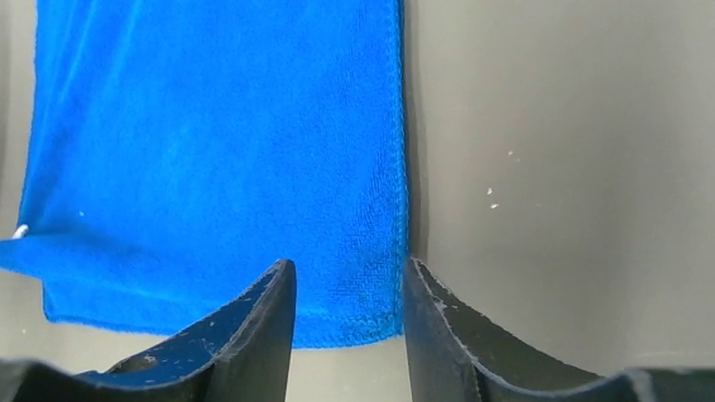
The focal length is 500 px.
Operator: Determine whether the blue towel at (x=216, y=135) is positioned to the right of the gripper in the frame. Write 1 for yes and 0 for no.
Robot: 0
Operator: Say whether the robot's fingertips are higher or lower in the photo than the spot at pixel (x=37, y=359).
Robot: higher
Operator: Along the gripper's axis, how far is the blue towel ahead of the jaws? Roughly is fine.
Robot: 10 cm
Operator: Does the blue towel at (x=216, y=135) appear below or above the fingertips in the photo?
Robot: above
